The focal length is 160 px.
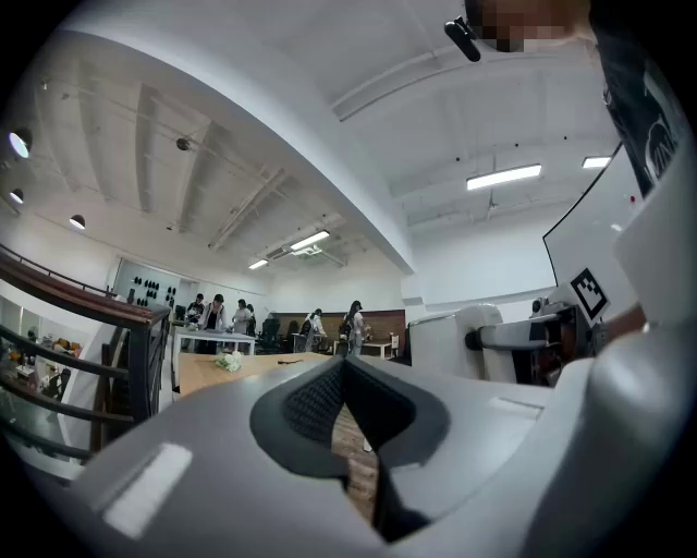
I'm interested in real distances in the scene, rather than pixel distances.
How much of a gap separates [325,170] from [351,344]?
9.361ft

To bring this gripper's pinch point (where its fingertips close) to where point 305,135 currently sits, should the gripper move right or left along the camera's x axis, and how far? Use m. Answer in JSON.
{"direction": "left", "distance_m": 0.345}

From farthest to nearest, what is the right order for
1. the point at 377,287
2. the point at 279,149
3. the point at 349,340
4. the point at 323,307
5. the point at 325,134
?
the point at 323,307 → the point at 377,287 → the point at 349,340 → the point at 325,134 → the point at 279,149

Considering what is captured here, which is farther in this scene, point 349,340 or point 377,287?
point 377,287

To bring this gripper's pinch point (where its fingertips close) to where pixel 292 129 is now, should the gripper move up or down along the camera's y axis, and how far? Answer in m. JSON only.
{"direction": "up", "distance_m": 1.217}

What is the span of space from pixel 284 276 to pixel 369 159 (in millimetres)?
5619

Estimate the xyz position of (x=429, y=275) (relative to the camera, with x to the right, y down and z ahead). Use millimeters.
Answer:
(1962, -23, 3570)

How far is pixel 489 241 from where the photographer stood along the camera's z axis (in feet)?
9.60

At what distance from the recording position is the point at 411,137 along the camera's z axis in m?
1.98

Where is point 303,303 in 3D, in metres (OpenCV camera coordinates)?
(-1.486, 0.971, 5.668)

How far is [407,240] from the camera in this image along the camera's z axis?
3415 millimetres

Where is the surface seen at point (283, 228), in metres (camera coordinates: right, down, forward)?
(-1.750, -1.364, 4.414)

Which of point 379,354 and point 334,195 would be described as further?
point 379,354

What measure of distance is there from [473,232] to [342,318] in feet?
13.30

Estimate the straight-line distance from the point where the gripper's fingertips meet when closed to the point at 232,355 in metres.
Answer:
1.07

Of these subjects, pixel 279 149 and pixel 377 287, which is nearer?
pixel 279 149

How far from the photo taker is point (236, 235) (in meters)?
4.76

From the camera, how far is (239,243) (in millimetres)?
5220

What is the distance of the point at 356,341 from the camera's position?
3.05 m

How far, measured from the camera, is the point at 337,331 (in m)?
4.61

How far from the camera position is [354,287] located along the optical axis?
4734 millimetres

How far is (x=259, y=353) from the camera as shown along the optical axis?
4.57 m

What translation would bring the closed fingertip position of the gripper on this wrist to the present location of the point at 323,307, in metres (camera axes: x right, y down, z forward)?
(-0.682, 0.953, 5.004)

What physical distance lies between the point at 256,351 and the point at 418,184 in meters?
6.34

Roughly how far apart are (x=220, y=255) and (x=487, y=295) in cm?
839.9

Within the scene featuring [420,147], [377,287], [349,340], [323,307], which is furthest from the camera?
[323,307]

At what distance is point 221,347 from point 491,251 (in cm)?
808.2
